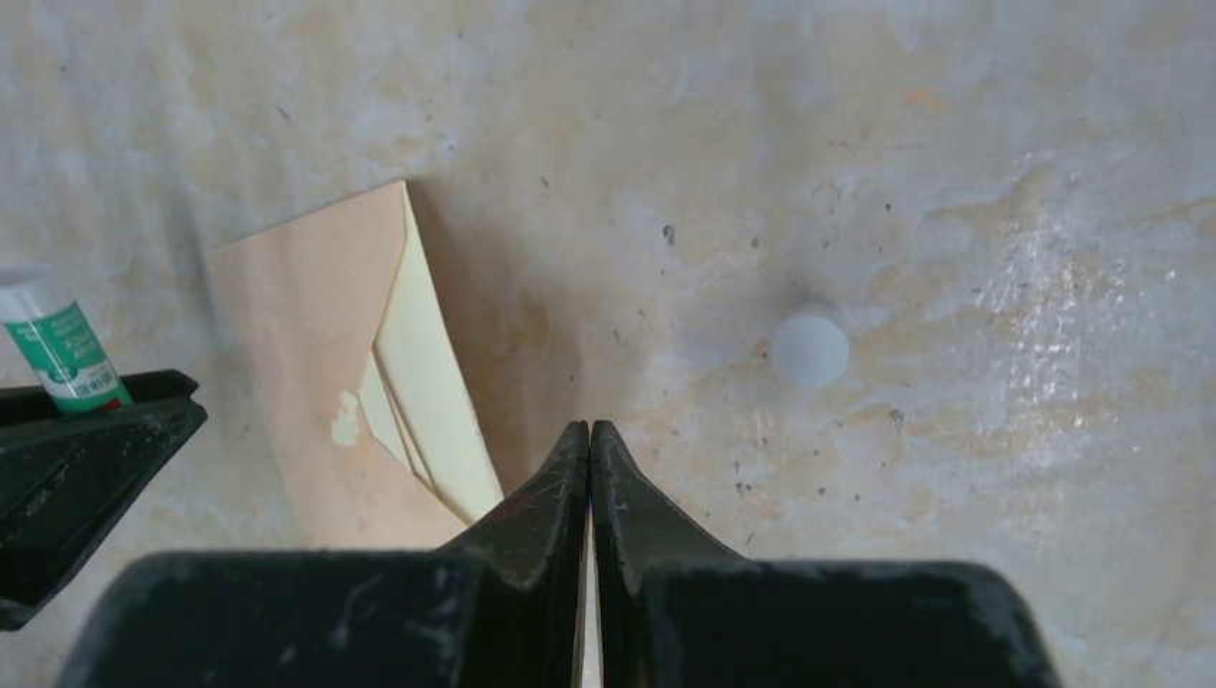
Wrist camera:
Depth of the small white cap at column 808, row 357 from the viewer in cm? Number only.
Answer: 16.1
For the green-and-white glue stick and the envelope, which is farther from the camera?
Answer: envelope
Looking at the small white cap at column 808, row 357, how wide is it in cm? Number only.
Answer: 1.9
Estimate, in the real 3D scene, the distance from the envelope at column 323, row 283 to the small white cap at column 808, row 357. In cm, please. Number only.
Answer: 18.6
